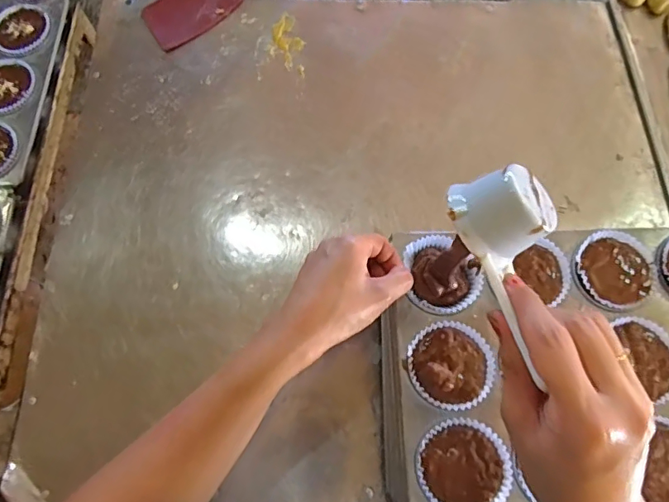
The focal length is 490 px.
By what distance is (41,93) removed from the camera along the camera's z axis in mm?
569

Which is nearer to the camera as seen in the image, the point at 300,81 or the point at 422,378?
the point at 422,378

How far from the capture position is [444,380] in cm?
40.8

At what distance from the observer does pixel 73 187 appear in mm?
565

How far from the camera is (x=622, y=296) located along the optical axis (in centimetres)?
43.9

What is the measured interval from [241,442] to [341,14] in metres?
0.536

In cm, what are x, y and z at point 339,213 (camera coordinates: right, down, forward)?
(0.5, -4.3, 55.7)

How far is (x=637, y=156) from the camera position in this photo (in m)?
0.590

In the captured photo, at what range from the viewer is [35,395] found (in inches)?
18.98

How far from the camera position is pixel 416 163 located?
0.579 m

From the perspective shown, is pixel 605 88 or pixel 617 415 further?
pixel 605 88

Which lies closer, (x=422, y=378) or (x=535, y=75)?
(x=422, y=378)

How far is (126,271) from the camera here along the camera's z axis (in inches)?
20.74

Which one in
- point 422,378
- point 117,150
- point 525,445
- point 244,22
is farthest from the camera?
point 244,22

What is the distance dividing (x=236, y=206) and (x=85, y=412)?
255mm

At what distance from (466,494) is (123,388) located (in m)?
0.336

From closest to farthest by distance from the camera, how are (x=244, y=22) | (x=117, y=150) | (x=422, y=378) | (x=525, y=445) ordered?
(x=525, y=445)
(x=422, y=378)
(x=117, y=150)
(x=244, y=22)

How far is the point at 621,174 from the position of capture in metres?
0.583

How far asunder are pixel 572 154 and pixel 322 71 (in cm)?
32.2

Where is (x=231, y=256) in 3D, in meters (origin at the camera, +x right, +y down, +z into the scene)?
(-0.111, 0.005, 0.531)

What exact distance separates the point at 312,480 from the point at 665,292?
1.191ft

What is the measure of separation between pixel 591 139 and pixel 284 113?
0.375 metres

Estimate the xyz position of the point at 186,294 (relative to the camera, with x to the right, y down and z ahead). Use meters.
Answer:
(-0.157, 0.045, 0.518)
